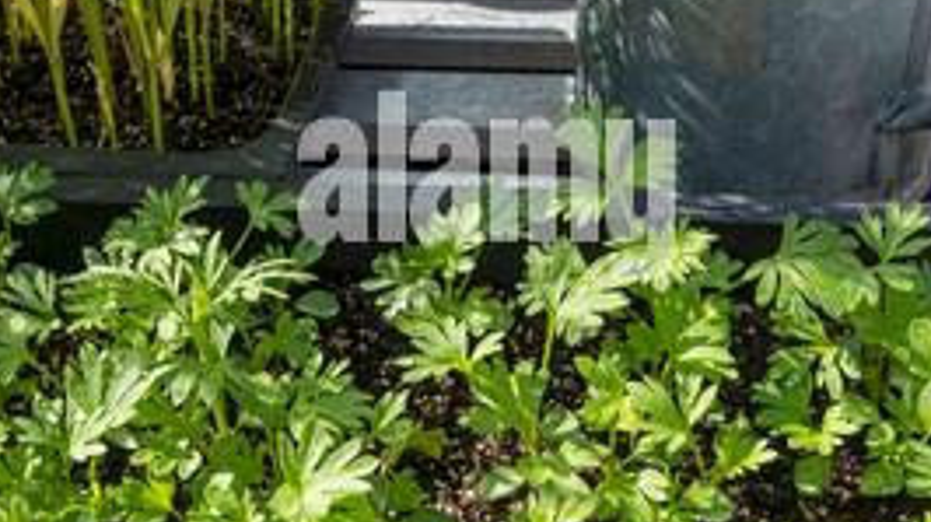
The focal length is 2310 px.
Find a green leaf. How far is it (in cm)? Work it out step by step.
Location: (103, 401)
Endpoints: (71, 460), (134, 355)
Size in pixels = sqrt((134 - 71)^2 + (460 - 355)^2) = 122 px
Real size: about 4.5 cm
Depth = focal length * real size / size in pixels = 2310 * 4.5 / 122 = 85.2 cm
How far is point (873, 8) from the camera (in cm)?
101.0
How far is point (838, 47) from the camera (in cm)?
101.7
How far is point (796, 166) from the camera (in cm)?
105.0
